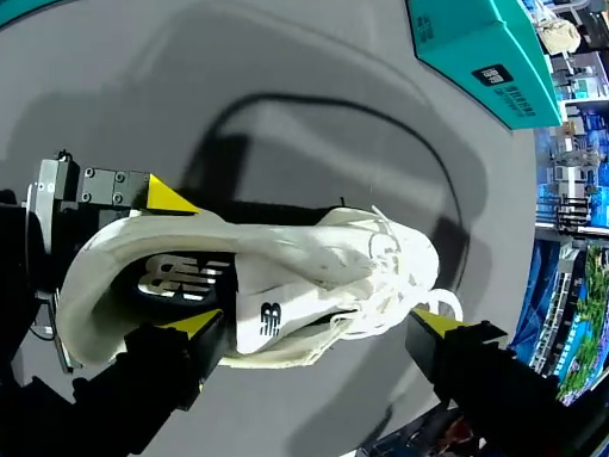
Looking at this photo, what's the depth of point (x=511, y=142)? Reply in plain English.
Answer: Approximately 16 inches.
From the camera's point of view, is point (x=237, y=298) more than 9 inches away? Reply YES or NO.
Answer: NO
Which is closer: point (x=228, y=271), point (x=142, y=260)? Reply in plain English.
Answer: Point (x=142, y=260), it seems.
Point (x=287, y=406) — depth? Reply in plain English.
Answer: 9 inches or so.
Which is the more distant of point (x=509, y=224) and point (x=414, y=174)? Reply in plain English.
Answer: Point (x=509, y=224), it's more distant.
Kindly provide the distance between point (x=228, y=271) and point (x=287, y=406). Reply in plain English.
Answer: It comes to 8 inches.
